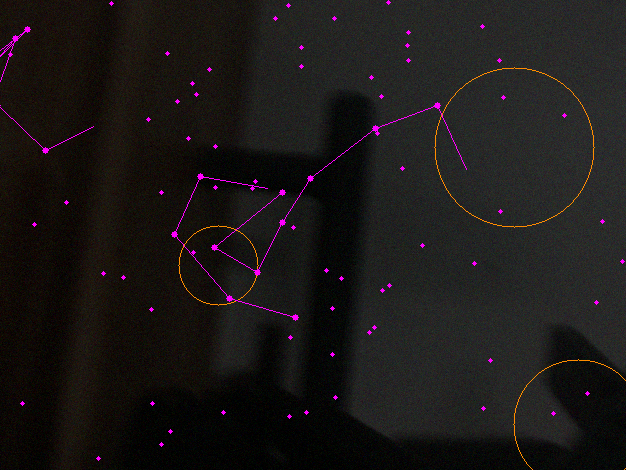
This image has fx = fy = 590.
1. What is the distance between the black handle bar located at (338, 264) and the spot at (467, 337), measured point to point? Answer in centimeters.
9.0 centimetres
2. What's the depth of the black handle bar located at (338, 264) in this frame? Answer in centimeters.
18.2 centimetres
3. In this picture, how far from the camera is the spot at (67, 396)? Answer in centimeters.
12.6 centimetres
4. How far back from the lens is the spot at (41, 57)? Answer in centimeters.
12.7 centimetres
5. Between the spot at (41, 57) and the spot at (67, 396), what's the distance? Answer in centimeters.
7.2 centimetres
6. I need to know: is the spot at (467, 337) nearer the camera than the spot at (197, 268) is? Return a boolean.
false
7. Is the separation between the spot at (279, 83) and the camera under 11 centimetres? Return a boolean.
false
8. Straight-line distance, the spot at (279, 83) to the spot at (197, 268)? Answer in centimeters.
10.6 centimetres
